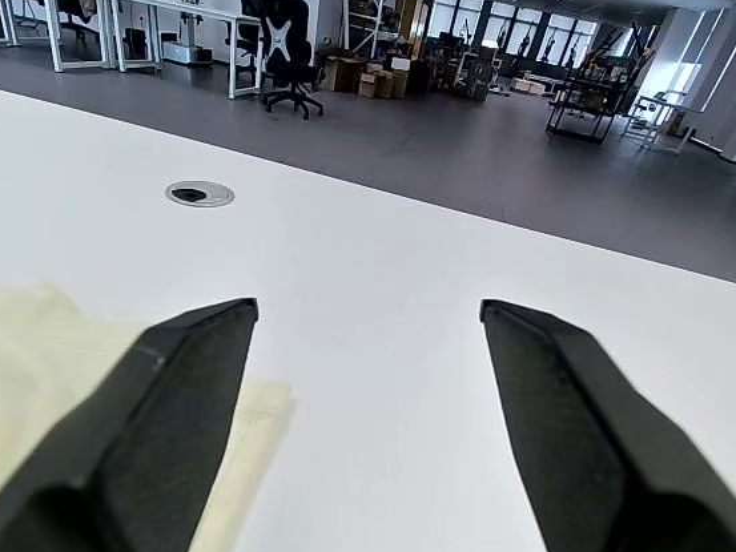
**How far off is the cloth at pixel (28, 382) from whoever took this picture in mm?**
The distance between the lens and the cloth at pixel (28, 382) is 174 millimeters.

**How far off is point (320, 325) from whoever took this picture in mm?**
The distance between the lens and point (320, 325) is 259 millimeters.

**How far off is point (371, 498) from whoever took this picture in mm?**
The distance between the lens and point (371, 498) is 169 millimeters.

**How far off is point (523, 452) from whoever took this picture in mm?**
The distance between the lens and point (523, 452) is 79 millimeters.

**How far off is point (353, 242) from whoever took this picture in mm?**
The distance between the lens and point (353, 242) is 359 millimeters.

**How far off is point (141, 274) from whoever took this picture in mm?**
The distance between the lens and point (141, 274) is 273 millimeters.

**What's the range from the camera to point (123, 334) in mm?**
Point (123, 334) has a depth from the camera of 216 millimeters.

